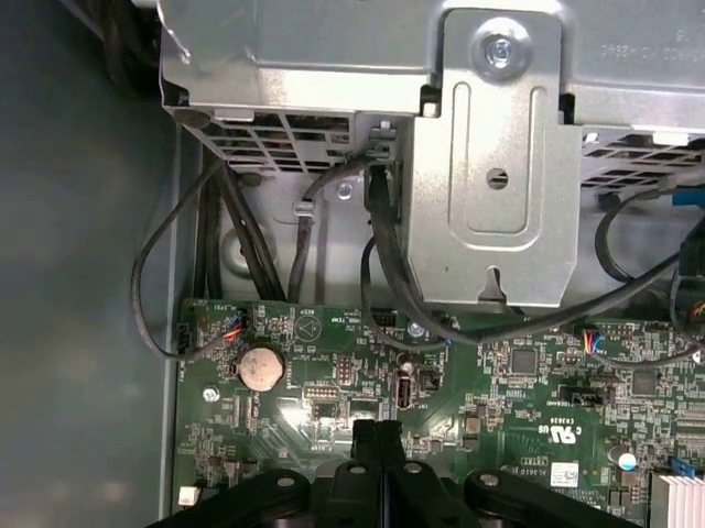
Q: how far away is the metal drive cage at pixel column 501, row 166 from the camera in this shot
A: 123 millimeters.
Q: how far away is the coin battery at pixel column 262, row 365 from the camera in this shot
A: 198 millimeters.
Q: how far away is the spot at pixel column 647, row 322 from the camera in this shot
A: 206 millimeters.
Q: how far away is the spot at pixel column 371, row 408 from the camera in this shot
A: 205 millimeters.
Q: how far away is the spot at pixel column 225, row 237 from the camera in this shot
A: 220 millimeters.
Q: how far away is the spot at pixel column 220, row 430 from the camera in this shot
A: 205 millimeters.
